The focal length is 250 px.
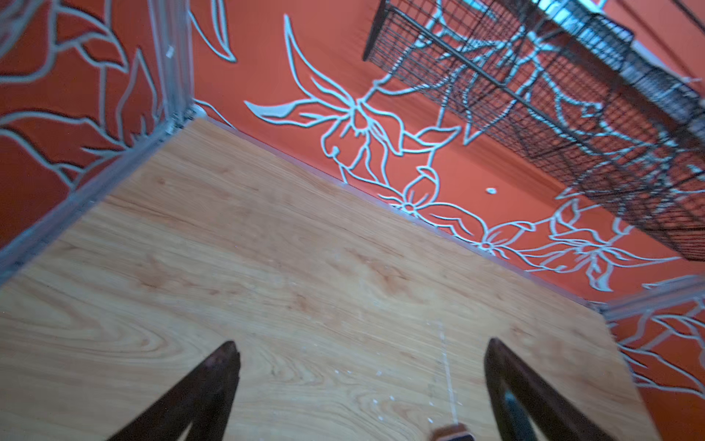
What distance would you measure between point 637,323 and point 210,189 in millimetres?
1089

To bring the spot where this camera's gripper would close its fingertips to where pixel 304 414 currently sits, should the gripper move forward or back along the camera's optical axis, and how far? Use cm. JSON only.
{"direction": "forward", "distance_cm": 19.8}

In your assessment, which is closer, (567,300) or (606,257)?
(606,257)

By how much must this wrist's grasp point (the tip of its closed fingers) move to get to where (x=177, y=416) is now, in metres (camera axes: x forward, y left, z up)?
(-0.033, 0.044, 0.004)

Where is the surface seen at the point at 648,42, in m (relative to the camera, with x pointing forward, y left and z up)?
(0.309, -0.365, 0.199)

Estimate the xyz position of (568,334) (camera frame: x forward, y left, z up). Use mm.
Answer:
(585, -499, -271)

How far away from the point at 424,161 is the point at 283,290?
343mm

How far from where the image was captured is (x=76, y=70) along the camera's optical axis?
0.290 m

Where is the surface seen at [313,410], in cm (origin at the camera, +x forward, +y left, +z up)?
(29.8, 5.5, -22.4)

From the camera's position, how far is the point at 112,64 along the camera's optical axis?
1.079 ft

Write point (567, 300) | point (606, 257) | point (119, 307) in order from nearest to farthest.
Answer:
point (119, 307)
point (606, 257)
point (567, 300)

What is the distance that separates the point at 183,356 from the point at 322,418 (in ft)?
0.570

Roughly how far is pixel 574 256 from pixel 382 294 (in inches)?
20.92

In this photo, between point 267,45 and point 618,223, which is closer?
point 267,45

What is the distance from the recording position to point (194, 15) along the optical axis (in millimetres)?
380

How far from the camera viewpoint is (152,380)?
25.4 centimetres

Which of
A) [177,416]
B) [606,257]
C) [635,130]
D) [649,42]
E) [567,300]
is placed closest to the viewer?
[177,416]

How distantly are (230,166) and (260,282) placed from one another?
207 mm

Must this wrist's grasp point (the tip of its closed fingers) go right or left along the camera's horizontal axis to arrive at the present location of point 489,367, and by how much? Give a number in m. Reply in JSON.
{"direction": "right", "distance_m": 0.050}

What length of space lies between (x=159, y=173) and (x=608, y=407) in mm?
938

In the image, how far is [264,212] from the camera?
41.5 centimetres

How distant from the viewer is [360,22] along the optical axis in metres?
0.356

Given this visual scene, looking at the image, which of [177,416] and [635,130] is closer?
[177,416]

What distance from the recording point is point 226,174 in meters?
0.423

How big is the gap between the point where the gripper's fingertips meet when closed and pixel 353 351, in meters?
0.295

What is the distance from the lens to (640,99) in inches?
13.69

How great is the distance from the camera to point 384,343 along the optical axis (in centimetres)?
38.2
